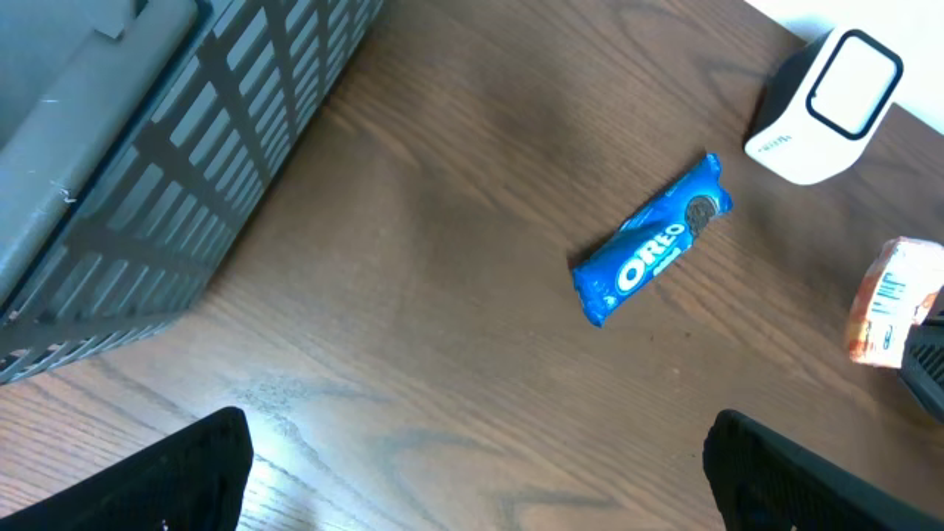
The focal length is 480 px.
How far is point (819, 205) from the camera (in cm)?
50.3
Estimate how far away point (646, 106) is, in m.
0.473
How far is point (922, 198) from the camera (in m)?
0.534
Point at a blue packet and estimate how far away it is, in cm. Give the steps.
Location: (657, 235)
Endpoints: (633, 215), (673, 260)
Apparent size = sqrt((673 - 633)**2 + (260 - 215)**2) = 60 px
Real size ~ 5.5 cm
Depth = focal length * real size / apparent size = 480 * 5.5 / 60 = 44.0 cm
